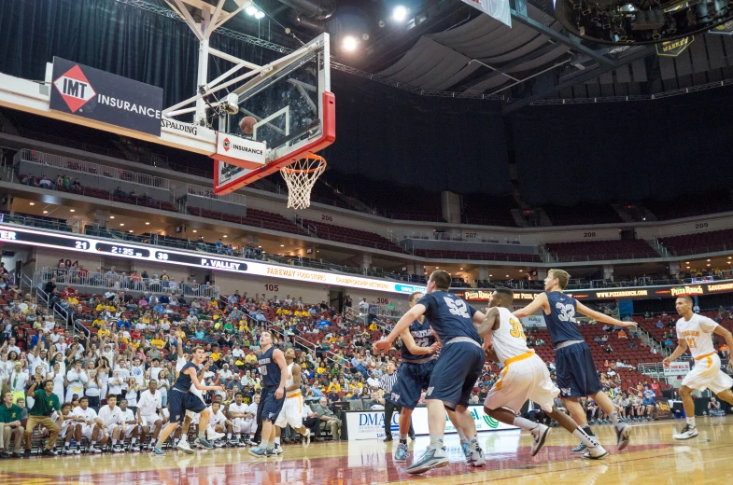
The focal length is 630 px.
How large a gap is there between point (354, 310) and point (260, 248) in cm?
632

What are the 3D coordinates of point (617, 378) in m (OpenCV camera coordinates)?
(10.88, 5.89, 27.25)

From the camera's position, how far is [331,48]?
3097 centimetres

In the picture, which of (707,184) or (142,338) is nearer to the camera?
(142,338)

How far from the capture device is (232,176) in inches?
416

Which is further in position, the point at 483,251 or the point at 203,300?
the point at 483,251

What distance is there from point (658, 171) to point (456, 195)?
13723 millimetres

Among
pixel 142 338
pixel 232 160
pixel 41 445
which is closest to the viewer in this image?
pixel 232 160

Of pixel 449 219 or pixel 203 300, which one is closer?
pixel 203 300

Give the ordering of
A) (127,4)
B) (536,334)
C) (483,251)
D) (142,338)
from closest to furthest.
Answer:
(142,338) < (127,4) < (536,334) < (483,251)

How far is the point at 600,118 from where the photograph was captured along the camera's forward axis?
4306cm

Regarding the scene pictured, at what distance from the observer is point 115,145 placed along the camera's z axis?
1315 inches

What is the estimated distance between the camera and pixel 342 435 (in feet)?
49.3

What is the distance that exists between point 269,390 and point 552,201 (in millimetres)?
36620

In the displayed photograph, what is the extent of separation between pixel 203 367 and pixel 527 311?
21.0 feet

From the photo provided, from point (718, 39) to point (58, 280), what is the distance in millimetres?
37261

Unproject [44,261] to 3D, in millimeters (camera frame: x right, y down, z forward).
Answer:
(-13720, 815, 26781)

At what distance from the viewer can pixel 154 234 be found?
28.8m

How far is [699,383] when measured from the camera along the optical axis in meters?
8.88

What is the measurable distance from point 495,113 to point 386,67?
10.3m

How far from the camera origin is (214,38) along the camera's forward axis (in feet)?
85.8

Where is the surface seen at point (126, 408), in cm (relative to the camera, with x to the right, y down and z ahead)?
(-504, 348, 1320)

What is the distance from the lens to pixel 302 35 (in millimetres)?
30750
